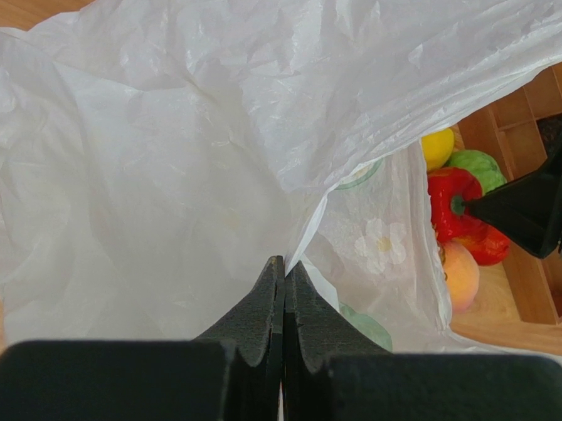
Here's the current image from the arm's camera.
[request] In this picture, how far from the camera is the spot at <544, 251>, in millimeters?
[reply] 300 mm
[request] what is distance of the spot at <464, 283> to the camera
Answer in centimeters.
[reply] 39.7 cm
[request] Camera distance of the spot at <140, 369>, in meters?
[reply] 0.032 m
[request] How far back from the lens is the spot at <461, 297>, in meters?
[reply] 0.399 m
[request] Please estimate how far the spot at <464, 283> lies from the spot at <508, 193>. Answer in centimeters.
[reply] 11.5 cm
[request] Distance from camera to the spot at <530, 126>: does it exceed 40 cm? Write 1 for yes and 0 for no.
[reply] 1
